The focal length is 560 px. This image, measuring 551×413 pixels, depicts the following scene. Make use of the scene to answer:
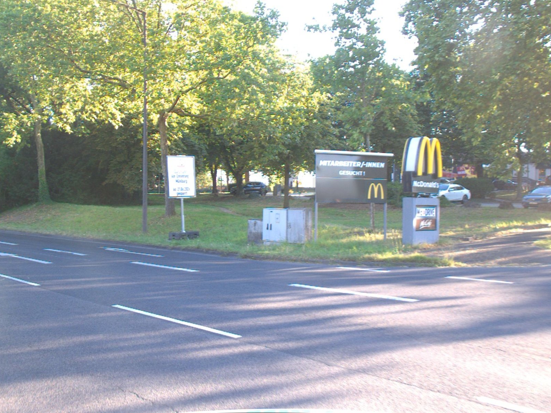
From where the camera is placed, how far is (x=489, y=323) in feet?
24.1

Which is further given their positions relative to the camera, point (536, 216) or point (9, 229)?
point (9, 229)

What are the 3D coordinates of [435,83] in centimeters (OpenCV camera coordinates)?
(686, -502, 2399)

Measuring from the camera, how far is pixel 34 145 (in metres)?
43.7

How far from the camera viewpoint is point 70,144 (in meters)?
45.5

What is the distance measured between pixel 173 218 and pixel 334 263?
14.9 meters

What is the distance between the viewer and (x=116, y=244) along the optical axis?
75.9 ft

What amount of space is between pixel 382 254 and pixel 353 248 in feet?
4.51

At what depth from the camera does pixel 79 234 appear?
86.5 ft

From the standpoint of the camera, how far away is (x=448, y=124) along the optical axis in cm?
5614

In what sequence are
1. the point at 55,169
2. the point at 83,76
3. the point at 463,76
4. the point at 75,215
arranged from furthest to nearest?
the point at 55,169 > the point at 75,215 > the point at 83,76 > the point at 463,76

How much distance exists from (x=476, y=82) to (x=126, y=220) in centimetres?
1927

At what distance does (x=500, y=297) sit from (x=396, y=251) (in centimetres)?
675

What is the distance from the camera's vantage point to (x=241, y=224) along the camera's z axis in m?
25.2

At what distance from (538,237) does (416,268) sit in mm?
8295

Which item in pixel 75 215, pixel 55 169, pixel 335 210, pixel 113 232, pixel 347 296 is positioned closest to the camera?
pixel 347 296

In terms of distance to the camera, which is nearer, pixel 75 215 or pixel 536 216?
pixel 536 216

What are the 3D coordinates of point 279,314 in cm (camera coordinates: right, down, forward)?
(6, 148, 807)

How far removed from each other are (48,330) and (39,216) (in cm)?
3334

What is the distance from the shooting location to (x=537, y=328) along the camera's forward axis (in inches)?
277

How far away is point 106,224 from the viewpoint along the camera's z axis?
30.0 m

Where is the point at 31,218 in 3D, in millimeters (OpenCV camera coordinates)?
(-16929, 781, 38124)

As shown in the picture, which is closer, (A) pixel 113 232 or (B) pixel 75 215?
(A) pixel 113 232
